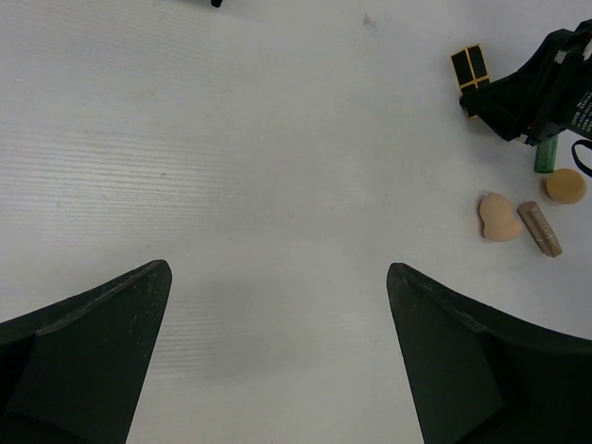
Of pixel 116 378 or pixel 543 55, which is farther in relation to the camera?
pixel 543 55

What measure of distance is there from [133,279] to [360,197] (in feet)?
0.884

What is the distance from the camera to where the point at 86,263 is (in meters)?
0.261

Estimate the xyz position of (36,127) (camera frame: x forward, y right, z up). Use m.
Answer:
(0.250, -0.178, 0.065)

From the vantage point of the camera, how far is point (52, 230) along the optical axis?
0.253 m

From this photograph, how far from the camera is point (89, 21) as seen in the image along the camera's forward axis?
264 millimetres

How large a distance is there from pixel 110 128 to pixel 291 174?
0.148 metres

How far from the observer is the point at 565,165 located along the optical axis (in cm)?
49.4

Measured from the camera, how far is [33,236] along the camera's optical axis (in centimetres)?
24.8

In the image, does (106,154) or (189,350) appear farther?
(189,350)

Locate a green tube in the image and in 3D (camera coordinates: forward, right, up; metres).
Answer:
(545,154), at (0.457, 0.309, 0.084)

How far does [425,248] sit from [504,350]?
0.337 m

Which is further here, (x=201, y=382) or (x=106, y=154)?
(x=201, y=382)

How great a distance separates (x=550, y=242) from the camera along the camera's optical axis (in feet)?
1.481

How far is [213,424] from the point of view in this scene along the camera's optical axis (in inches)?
11.69

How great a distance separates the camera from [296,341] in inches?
12.93

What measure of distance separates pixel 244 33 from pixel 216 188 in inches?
5.30

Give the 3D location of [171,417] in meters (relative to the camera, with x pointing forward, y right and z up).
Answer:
(0.284, -0.097, -0.153)
